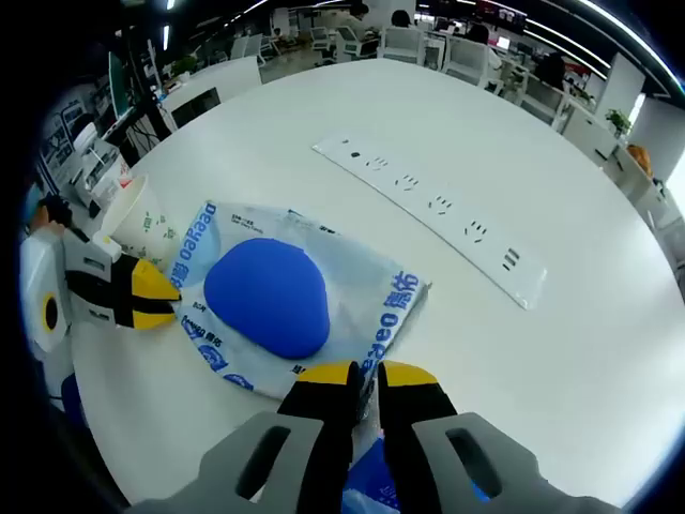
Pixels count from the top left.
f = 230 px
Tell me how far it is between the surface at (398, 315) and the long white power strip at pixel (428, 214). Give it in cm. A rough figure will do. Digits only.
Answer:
11
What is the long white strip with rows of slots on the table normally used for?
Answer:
It is used to plug in several electrical devices at once.
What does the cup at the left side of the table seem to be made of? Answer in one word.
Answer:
Paper
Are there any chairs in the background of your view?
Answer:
Yes, there are several chairs in the background.
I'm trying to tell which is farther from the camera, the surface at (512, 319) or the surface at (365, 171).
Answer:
surface at (365, 171)
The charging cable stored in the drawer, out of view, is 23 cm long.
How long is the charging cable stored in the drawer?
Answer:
23 cm long
